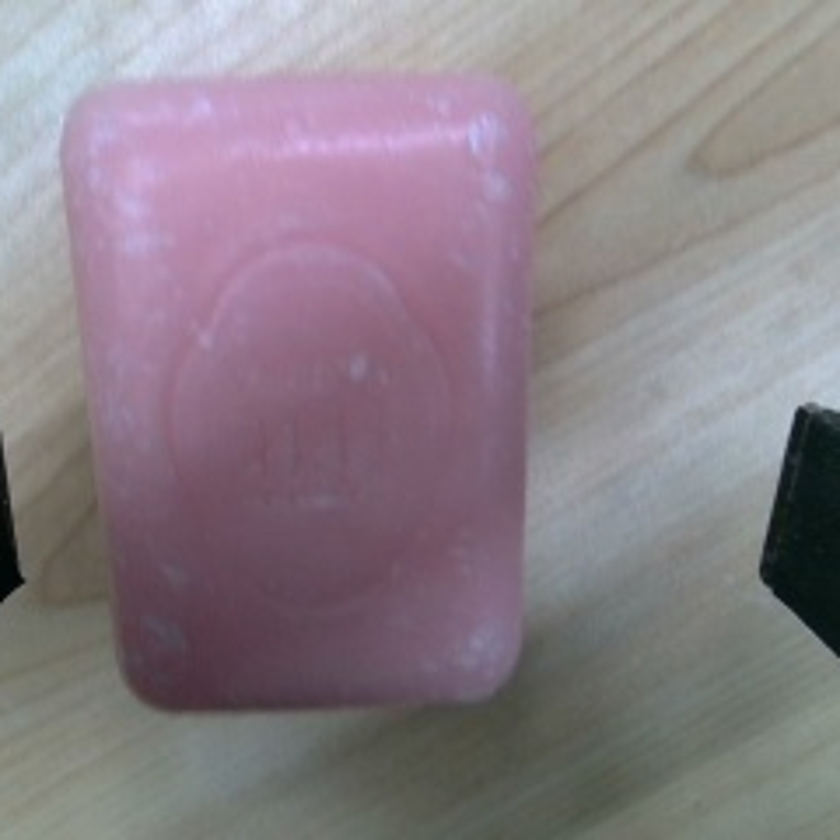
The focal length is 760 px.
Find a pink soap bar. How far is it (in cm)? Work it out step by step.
Location: (299, 215)
Endpoints: (297, 83), (313, 706)
Size in the image = sqrt((313 - 297)^2 + (706 - 83)^2) = 623 px
Actual size ≈ 7.3 cm
Depth = focal length * actual size / size in the image = 760 * 7.3 / 623 = 8.9 cm
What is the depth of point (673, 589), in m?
0.126
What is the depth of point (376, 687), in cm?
9.4
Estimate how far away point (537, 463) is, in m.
0.120
